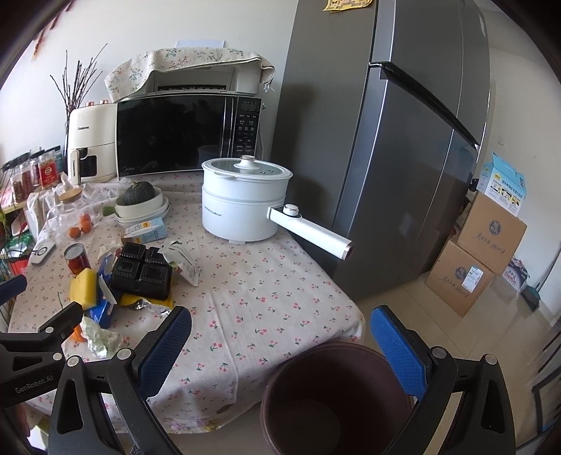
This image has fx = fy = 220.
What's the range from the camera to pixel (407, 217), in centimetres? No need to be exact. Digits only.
64
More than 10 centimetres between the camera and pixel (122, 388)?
No
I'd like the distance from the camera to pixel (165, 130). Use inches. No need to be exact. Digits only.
19
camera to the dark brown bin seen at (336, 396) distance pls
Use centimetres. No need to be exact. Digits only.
41
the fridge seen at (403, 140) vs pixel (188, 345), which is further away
fridge seen at (403, 140)
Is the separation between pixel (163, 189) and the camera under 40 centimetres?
No
